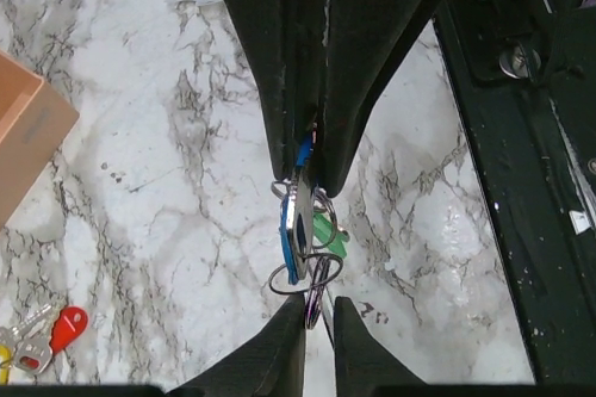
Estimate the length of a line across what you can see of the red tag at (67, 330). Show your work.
Real span ≈ 3.3 cm
Opposite edges: (56, 353), (79, 307)
Span in pixels = √((79 - 56)² + (353 - 307)²) = 51 px
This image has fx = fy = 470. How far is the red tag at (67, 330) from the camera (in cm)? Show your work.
Depth = focal length × real span / span in pixels = 470 × 3.3 / 51 = 30.4 cm
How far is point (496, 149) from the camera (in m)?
0.335
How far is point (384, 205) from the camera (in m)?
0.328
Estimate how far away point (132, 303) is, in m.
0.319
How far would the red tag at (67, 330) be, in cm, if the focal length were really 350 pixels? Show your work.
Depth = focal length × real span / span in pixels = 350 × 3.3 / 51 = 22.6 cm
